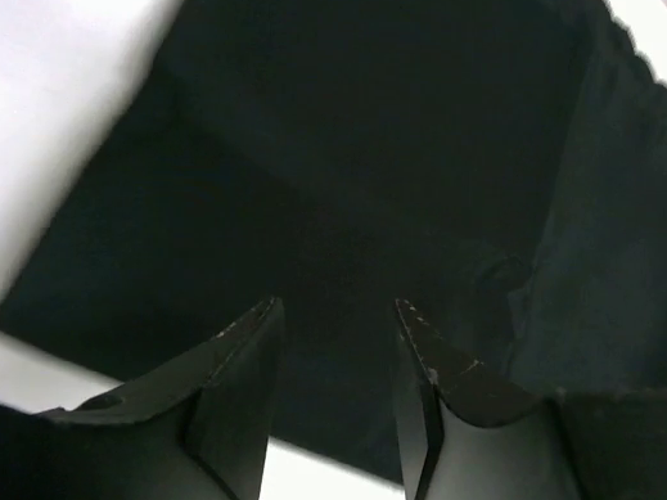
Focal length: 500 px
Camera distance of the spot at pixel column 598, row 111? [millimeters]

Close to 348 millimeters.

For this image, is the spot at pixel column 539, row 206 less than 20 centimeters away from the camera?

No

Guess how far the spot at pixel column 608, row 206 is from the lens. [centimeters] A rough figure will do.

Depth: 35 centimeters.

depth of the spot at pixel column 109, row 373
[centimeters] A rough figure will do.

Estimated at 19 centimeters.

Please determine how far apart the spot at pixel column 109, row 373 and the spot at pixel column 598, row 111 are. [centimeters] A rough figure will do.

Approximately 35 centimeters.

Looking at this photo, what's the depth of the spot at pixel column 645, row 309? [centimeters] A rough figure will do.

It's roughly 36 centimeters from the lens.

